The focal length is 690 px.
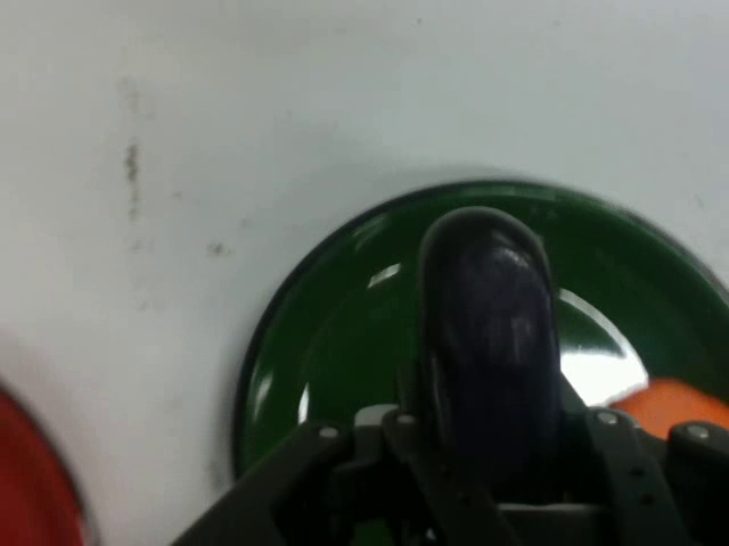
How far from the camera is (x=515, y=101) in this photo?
353 millimetres

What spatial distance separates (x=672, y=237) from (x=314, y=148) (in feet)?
0.585

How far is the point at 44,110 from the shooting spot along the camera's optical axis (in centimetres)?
34.0

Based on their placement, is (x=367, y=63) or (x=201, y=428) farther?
(x=367, y=63)

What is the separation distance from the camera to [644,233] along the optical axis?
32.5cm

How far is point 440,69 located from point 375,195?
7.8cm

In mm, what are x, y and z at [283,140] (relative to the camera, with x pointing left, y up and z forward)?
(41, 65, 342)

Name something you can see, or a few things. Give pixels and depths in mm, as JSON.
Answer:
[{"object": "eggplant", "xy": [490, 331], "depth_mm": 144}, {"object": "green plate", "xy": [330, 340], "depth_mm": 311}]

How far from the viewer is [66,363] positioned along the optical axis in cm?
30.6

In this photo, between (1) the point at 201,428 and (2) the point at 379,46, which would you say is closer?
(1) the point at 201,428

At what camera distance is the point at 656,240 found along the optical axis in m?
0.324

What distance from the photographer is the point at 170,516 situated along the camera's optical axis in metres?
0.291

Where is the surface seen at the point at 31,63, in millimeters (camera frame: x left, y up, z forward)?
(167, 105, 347)

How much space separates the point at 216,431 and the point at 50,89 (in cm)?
18.9

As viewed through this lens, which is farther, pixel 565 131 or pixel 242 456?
pixel 565 131

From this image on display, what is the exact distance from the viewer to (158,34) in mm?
355

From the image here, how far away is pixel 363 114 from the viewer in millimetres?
347

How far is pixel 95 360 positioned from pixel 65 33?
0.557ft
